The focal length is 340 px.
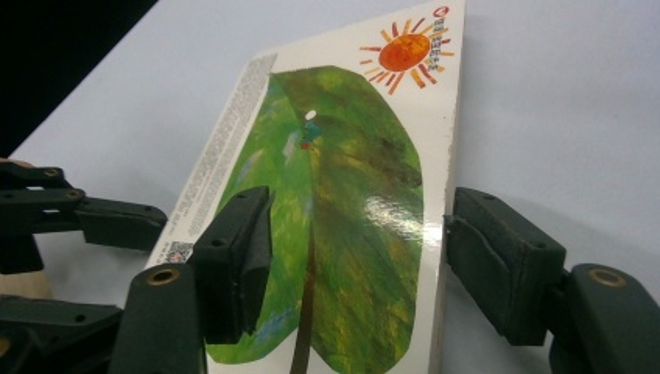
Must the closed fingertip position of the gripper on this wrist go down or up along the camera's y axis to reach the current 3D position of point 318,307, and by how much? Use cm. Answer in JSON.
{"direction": "down", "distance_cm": 2.7}

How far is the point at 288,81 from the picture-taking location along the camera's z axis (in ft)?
0.60

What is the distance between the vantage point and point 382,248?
0.09 meters

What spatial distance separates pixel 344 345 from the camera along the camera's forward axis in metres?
0.09

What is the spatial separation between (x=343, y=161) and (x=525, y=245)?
69 mm

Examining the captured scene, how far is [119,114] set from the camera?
0.27m

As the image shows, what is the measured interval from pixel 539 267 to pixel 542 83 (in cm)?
9.2

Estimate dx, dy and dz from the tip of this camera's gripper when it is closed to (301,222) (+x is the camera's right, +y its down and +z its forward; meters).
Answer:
(-0.019, 0.006, 0.005)

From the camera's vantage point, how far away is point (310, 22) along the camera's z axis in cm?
22.0

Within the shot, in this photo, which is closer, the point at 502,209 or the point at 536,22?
the point at 502,209

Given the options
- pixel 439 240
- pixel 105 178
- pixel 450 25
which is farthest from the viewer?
pixel 105 178

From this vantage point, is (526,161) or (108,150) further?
(108,150)

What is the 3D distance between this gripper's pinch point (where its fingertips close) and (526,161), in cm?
6.2

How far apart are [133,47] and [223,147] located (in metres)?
0.24

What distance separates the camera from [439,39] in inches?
5.40

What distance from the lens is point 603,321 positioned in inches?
2.09

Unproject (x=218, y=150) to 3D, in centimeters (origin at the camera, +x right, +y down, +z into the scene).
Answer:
(-6.0, -2.0, 18.2)

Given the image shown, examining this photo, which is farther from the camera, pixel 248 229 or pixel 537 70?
pixel 537 70

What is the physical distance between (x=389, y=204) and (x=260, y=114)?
0.360 feet

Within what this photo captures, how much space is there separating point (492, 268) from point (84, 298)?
0.21 m

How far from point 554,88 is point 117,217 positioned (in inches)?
7.96

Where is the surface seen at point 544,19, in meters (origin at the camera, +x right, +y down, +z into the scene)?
(0.092, -0.071, 0.143)

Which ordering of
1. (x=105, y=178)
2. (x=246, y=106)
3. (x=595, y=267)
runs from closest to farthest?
(x=595, y=267), (x=246, y=106), (x=105, y=178)

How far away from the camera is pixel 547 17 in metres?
0.14

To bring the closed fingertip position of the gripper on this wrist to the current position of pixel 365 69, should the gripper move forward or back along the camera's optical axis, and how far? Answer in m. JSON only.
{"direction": "forward", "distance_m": 0.046}

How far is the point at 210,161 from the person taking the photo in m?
0.18

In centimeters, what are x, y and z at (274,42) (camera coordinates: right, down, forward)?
(-3.7, -9.7, 22.6)
